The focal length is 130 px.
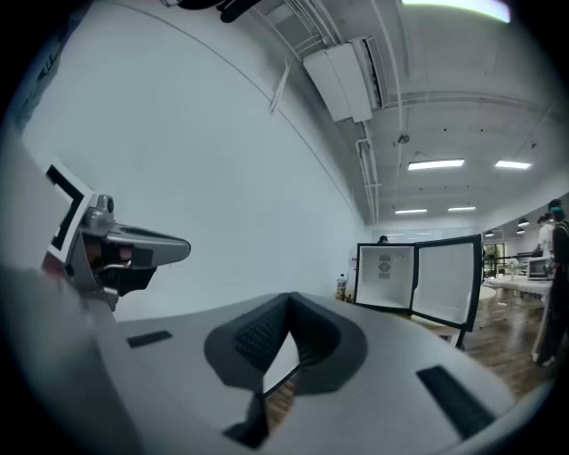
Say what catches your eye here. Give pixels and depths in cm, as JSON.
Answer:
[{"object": "bottle", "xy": [341, 286], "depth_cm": 105.6}, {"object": "open fridge", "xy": [384, 277], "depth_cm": 92.0}]

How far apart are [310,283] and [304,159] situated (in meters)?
1.120

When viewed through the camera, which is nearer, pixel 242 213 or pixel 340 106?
pixel 242 213

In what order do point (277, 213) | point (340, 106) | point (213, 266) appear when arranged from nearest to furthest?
point (213, 266) → point (277, 213) → point (340, 106)

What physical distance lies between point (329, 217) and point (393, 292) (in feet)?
3.386

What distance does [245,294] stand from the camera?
605 mm

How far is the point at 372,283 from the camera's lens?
3.176 ft

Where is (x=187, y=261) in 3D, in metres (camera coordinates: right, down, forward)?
(-0.365, 0.131, 0.412)

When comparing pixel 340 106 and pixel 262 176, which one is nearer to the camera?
pixel 262 176

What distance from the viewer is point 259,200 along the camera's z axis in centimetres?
70.1

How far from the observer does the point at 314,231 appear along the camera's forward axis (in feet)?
4.032

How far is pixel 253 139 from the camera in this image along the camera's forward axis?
664 mm

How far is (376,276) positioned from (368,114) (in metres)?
1.898

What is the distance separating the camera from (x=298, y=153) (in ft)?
3.424

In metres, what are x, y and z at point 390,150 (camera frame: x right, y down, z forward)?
(2.482, -1.812, 2.515)

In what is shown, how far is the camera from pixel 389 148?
2.478 metres

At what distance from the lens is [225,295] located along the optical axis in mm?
519

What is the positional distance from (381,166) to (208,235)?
4.306 metres
